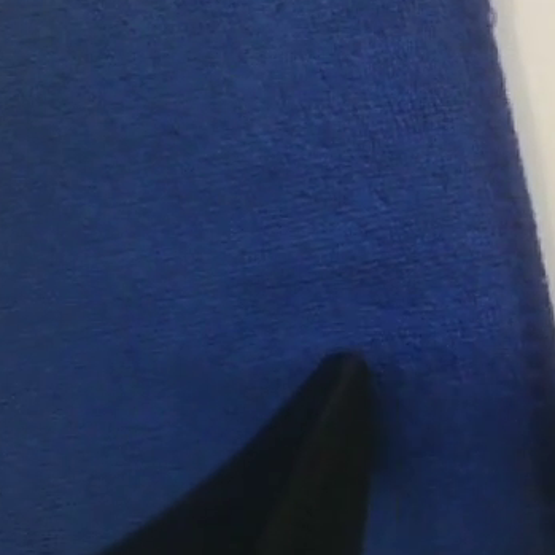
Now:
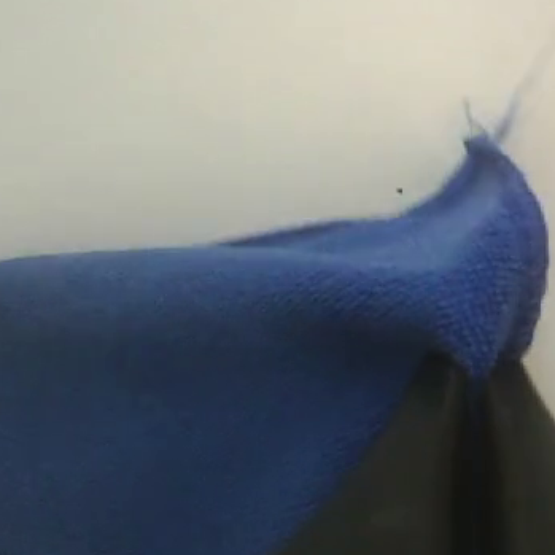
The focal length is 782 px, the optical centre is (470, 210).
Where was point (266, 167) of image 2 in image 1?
out of view
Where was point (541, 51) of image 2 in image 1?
out of view
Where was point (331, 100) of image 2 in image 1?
out of view
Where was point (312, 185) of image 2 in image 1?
out of view
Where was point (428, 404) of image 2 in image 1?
on the gripper
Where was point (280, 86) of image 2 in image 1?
out of view
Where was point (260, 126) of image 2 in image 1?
out of view
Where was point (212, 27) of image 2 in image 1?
out of view
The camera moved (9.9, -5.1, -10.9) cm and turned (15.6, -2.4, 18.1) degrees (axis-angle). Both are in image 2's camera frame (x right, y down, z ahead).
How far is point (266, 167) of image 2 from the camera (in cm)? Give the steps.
Same point in image 1: out of view, so can't triangulate
Depth ≈ 24.3 cm
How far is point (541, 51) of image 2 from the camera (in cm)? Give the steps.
Same point in image 1: out of view, so can't triangulate
Depth ≈ 24.5 cm
